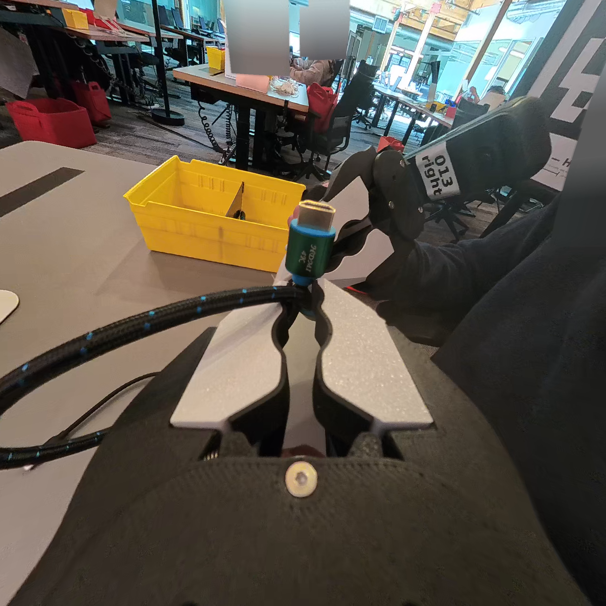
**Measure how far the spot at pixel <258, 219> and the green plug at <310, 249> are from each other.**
roughly 54.9 cm

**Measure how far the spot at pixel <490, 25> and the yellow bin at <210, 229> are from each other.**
roughly 755.4 cm

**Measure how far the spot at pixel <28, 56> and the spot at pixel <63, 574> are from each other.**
roughly 399.5 cm

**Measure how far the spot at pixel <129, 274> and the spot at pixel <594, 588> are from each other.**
roughly 58.4 cm

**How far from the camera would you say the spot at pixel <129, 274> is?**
roughly 41.5 cm

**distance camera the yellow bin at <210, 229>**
roughly 42.1 cm

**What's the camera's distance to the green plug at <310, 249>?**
roughly 10.5 cm

